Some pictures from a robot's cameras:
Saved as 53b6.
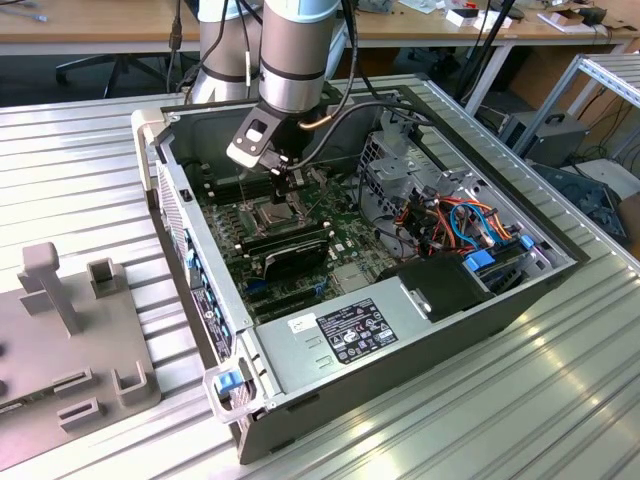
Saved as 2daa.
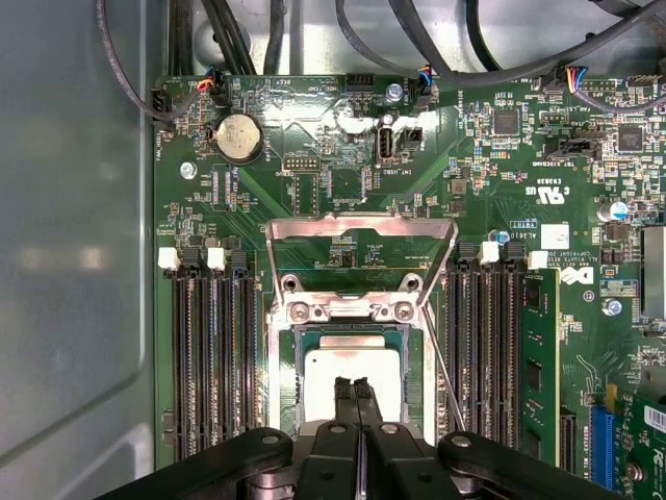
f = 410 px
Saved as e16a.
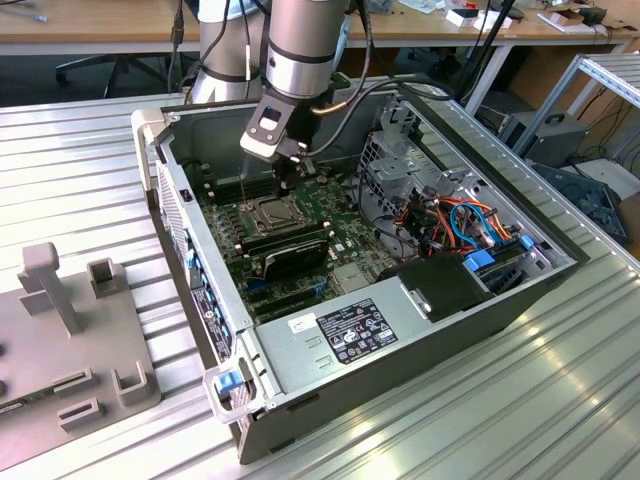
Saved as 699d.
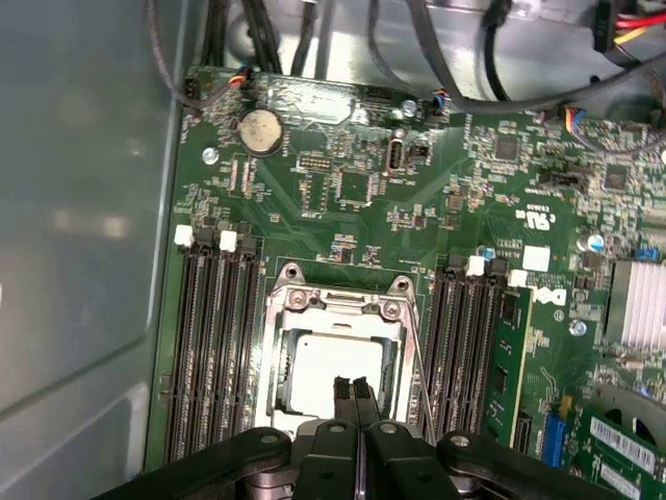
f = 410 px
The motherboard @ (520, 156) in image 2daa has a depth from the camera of 19.2 centimeters.
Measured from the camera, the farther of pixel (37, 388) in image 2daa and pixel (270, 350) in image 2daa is pixel (270, 350) in image 2daa.
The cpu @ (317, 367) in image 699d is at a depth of 20.2 centimeters.
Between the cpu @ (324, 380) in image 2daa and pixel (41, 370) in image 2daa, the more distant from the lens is the cpu @ (324, 380) in image 2daa.
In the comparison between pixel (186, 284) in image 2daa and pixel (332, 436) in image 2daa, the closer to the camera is pixel (332, 436) in image 2daa.
